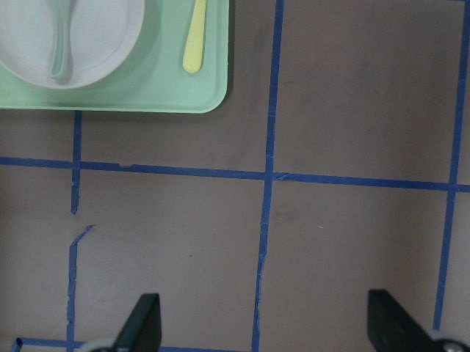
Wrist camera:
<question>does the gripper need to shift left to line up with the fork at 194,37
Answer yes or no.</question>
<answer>Yes</answer>
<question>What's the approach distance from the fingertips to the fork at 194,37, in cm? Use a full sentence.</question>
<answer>Along the gripper's pointing direction, the fork at 194,37 lies ahead of the fingertips by 27.8 centimeters.</answer>
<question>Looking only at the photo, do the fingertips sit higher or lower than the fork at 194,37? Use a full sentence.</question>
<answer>The fingertips are lower in the photo.</answer>
